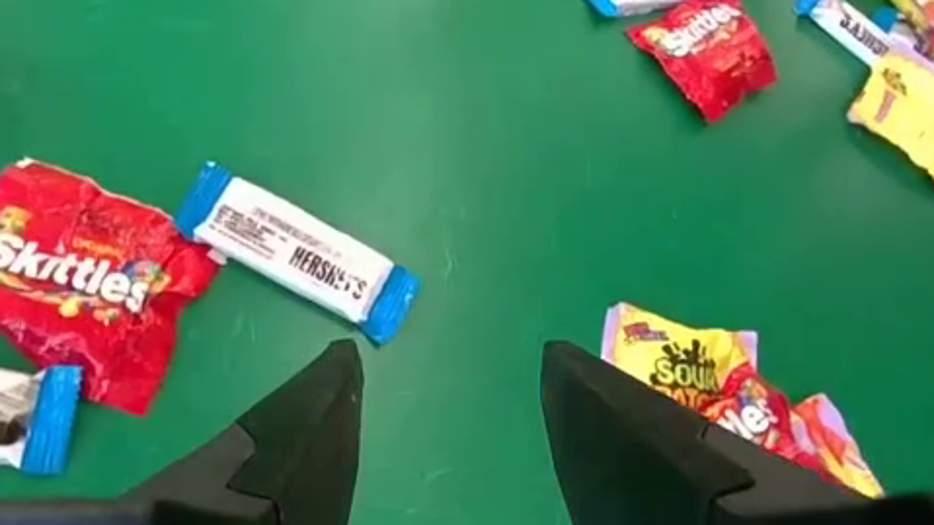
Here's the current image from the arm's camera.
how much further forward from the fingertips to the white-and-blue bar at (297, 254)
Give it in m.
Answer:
0.132 metres.
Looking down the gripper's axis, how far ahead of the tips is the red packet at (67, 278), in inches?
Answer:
4.1 inches.
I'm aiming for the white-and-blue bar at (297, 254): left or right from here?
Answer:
Left.
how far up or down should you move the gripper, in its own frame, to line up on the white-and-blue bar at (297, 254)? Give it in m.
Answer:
0.024 metres down.
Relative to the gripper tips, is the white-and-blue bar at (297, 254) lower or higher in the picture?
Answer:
Higher.
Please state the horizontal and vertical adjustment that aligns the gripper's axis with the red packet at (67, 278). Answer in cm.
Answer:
12.5 centimetres left, 2.3 centimetres down.
